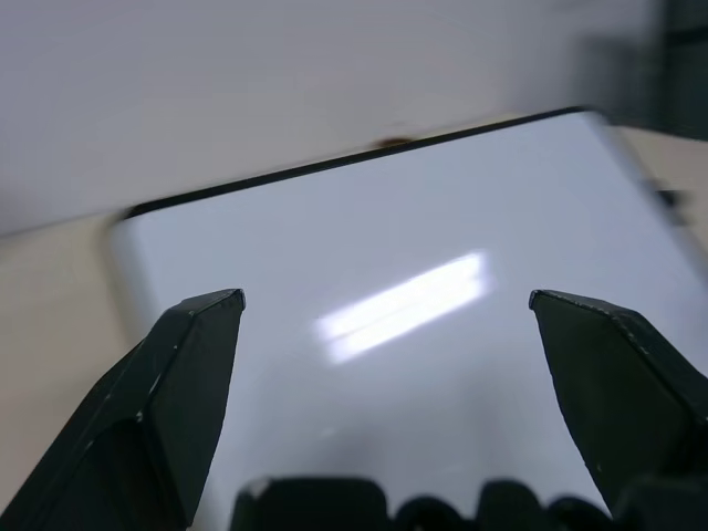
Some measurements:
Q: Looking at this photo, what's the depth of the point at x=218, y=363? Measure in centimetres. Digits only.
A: 8.5
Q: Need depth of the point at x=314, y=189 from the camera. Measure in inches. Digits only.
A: 8.1
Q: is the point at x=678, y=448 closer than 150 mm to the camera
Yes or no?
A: Yes.
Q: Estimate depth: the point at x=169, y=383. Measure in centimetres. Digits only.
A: 6.4
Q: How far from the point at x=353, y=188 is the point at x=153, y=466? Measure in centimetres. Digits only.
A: 16.5
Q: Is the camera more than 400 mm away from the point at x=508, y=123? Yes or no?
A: No.
